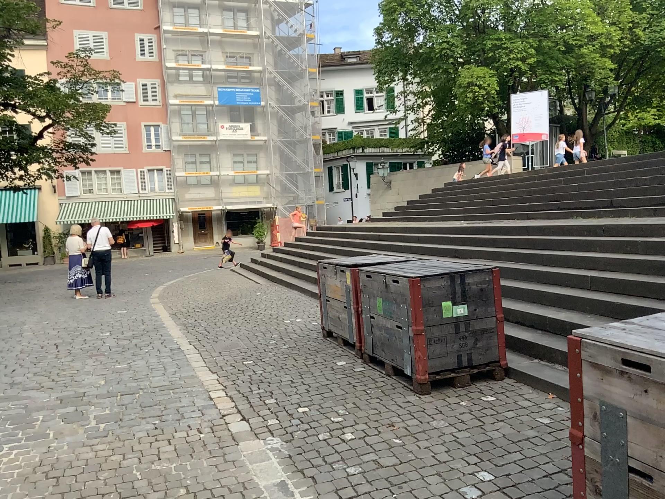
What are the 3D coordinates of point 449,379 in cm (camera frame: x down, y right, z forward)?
(106, 100, 452)

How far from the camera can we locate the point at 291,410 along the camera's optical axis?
4199 mm

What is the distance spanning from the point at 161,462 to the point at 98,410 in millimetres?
1282

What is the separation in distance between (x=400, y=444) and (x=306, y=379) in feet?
5.33

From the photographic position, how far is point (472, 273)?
450 centimetres

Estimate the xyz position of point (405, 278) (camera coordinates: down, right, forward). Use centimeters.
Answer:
(23, 63, 447)

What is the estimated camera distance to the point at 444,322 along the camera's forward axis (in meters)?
4.42

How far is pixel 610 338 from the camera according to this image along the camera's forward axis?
82.8 inches

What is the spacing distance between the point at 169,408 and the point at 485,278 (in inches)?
109

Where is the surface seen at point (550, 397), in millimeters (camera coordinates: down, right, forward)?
(1076, 1630, 4031)

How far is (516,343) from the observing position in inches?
195

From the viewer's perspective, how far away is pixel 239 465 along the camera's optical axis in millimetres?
3340

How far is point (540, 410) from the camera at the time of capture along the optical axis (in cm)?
381

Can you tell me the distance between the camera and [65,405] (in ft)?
15.0

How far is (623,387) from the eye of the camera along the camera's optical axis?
6.51 ft

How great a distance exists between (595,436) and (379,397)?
229cm
